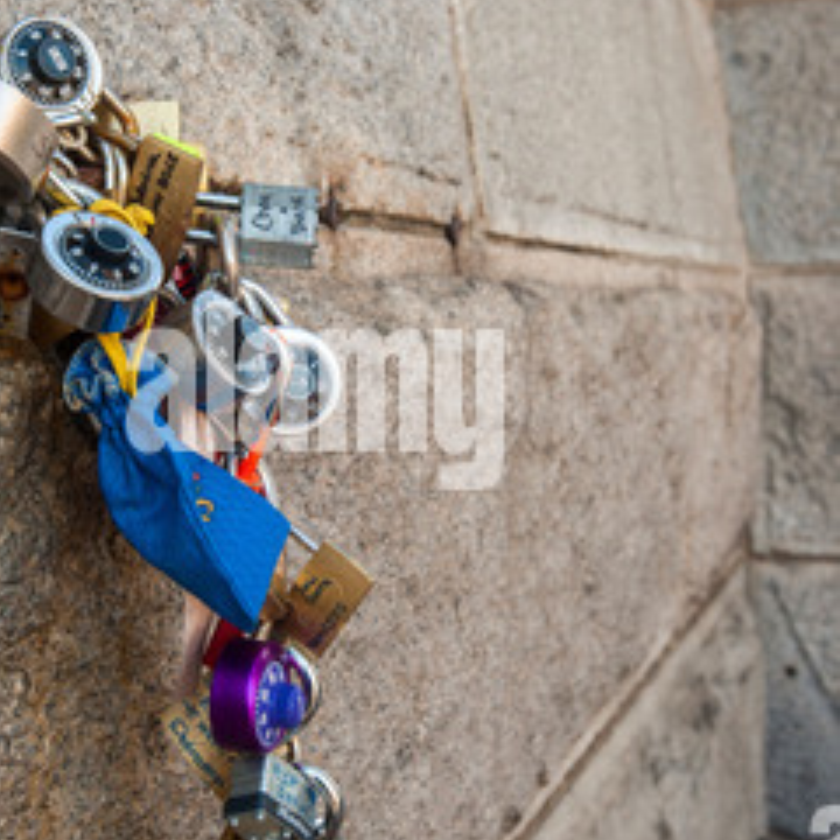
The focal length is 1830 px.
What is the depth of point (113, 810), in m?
0.723
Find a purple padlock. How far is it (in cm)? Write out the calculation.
Location: (260, 694)
Opposite edges: (229, 750), (288, 645)
Span in pixels = sqrt((288 - 229)^2 + (750 - 645)^2) = 120 px
True span: about 4.5 cm
Depth = focal length * true span / span in pixels = 1830 * 4.5 / 120 = 68.6 cm
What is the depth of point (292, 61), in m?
0.904
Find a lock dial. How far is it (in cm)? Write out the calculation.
Location: (96, 271)
Opposite edges: (43, 239), (148, 302)
Span in pixels = sqrt((148 - 43)^2 + (302 - 239)^2) = 122 px
True span: about 4.1 cm
Depth = focal length * true span / span in pixels = 1830 * 4.1 / 122 = 61.5 cm
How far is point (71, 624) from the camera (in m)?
0.685
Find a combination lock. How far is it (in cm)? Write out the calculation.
Location: (232, 365)
Opposite edges: (204, 292), (257, 435)
Span in pixels = sqrt((257 - 204)^2 + (435 - 292)^2) = 153 px
True span: about 5.6 cm
Depth = focal length * true span / span in pixels = 1830 * 5.6 / 153 = 67.0 cm
